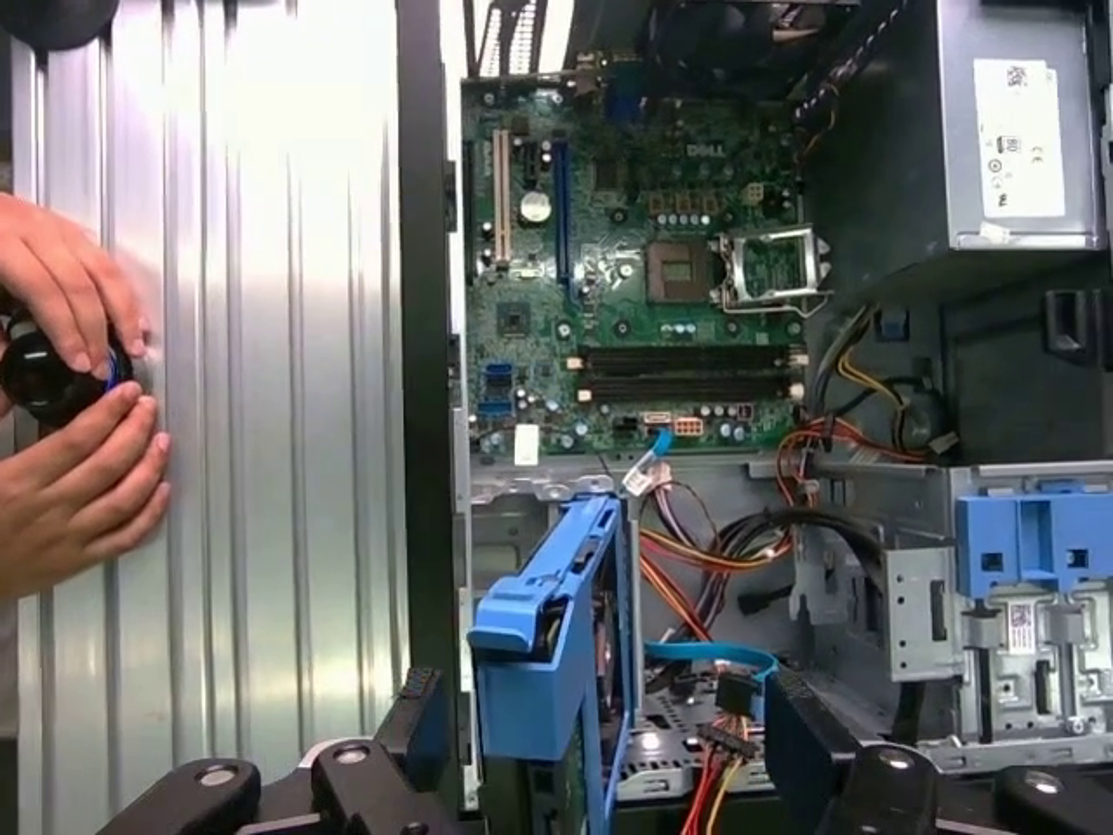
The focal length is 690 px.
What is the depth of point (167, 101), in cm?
45.0
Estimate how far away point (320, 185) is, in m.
0.458
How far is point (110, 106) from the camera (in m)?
0.446
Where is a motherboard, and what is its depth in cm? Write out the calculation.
Position in the image: (613, 199)
Opposite edges: (629, 63), (637, 449)
Size in the image = √((637 - 629)² + (449 - 63)²) = 386 px
Physical size ≈ 24.6 cm
Depth = focal length · physical size / size in the image = 690 · 24.6 / 386 = 44.0 cm
